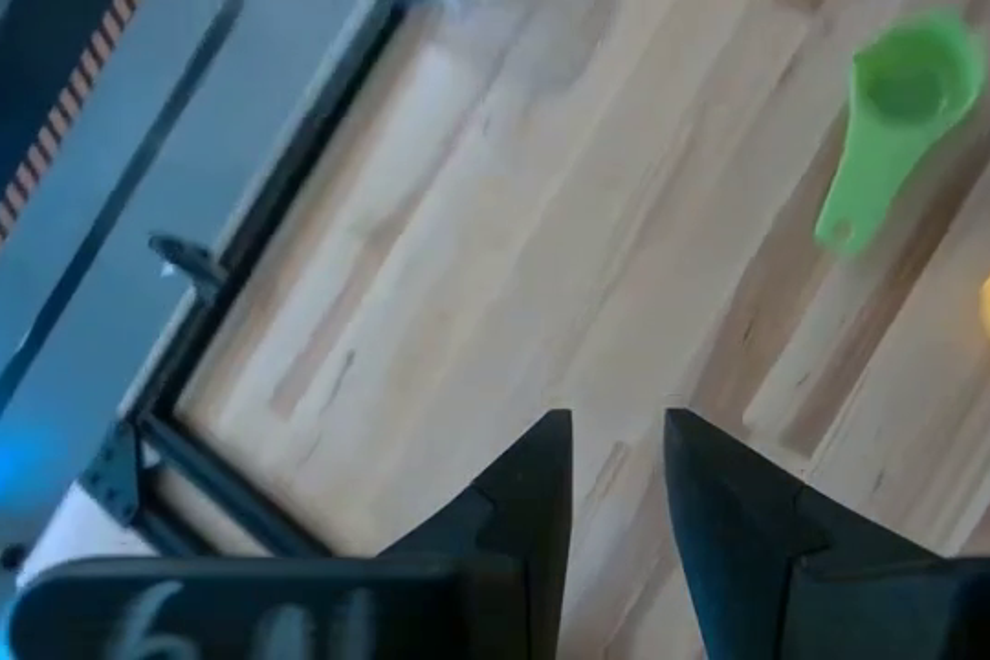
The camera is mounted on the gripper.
Want the green cup closer to the image centre? Push it from which side, right or left? Return JSON. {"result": "right"}
Turning the photo 90 degrees so its left edge becomes the bottom, would the green cup be above or below the gripper? Return JSON. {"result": "above"}
